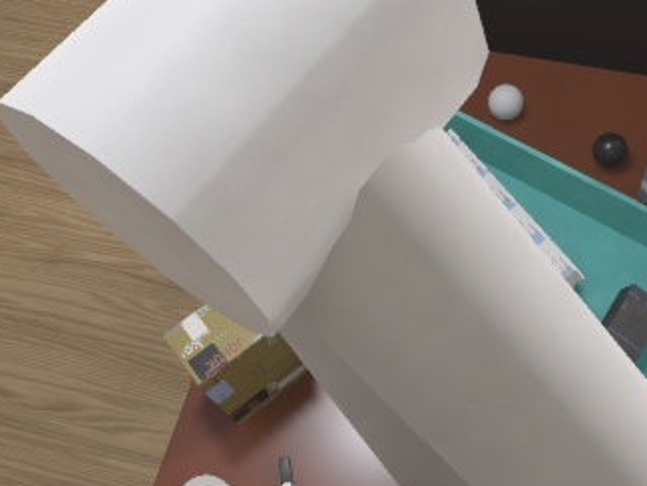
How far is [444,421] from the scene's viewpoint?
27.4cm

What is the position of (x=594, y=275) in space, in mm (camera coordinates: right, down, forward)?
(303, 37, 936)

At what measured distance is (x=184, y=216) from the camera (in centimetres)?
20.9

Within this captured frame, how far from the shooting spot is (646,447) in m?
0.285

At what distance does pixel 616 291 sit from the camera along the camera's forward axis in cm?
92.3

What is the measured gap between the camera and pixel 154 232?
0.784 feet

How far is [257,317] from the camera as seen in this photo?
0.798ft

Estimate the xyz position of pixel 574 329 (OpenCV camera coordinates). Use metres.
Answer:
(0.082, 0.029, 0.276)

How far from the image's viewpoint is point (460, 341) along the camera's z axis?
0.847ft

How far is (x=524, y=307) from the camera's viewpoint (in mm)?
263

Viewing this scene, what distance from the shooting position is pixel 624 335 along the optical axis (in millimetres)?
861
